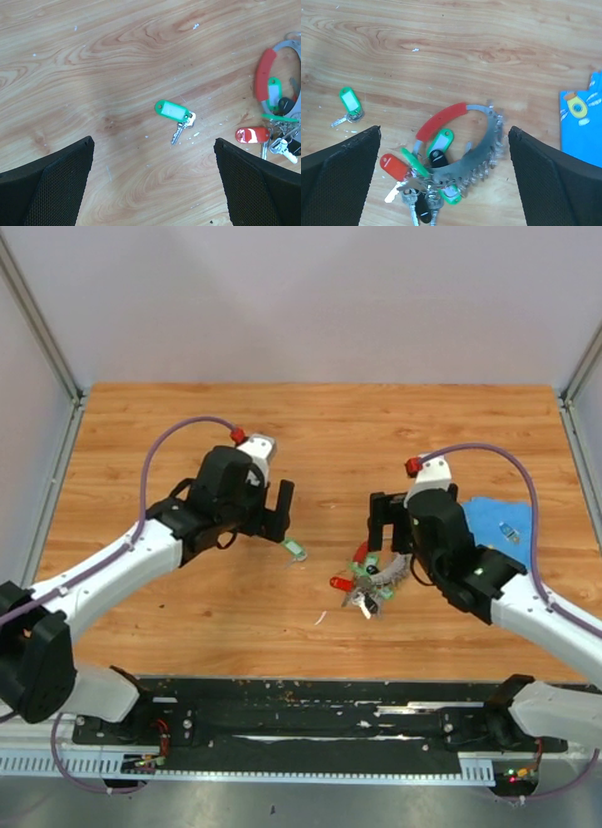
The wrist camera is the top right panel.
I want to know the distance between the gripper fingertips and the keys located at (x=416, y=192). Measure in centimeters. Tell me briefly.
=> About 17.8 centimetres straight-line.
